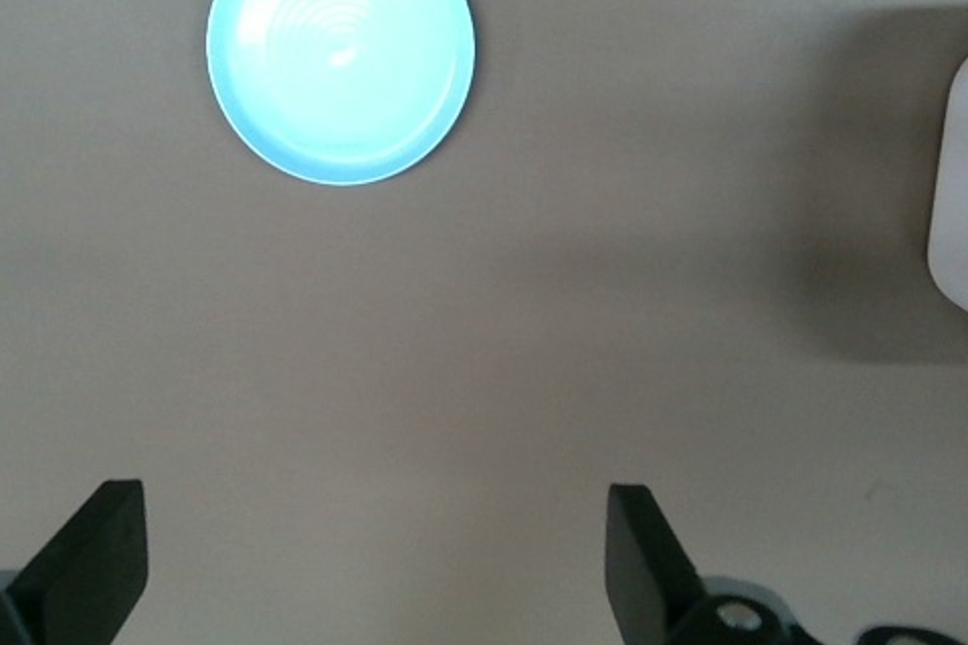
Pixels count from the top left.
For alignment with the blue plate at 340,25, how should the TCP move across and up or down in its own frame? Left: 4.9 cm, up: 17.1 cm.
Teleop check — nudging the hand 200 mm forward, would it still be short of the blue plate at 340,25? Yes.
